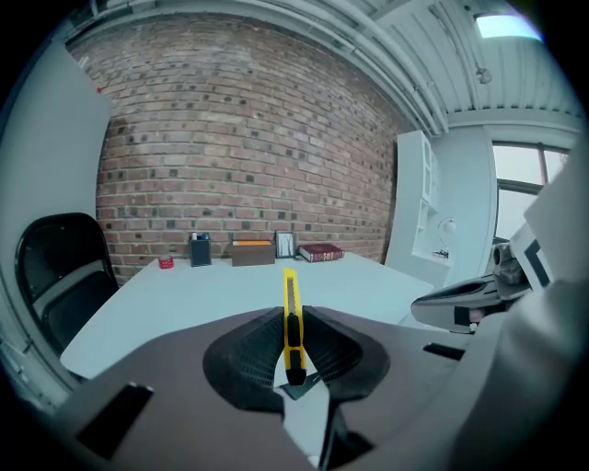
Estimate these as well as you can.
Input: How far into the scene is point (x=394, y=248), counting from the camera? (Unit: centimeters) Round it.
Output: 116 cm, roughly.
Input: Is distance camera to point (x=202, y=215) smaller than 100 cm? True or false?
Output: true
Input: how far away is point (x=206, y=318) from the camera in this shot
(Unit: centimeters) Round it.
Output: Estimated at 27 cm.
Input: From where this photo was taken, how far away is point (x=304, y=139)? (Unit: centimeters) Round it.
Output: It's about 72 cm away.
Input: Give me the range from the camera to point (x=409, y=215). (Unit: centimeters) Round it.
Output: Its depth is about 103 cm.
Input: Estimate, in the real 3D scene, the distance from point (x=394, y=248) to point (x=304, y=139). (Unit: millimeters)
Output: ~1218 mm
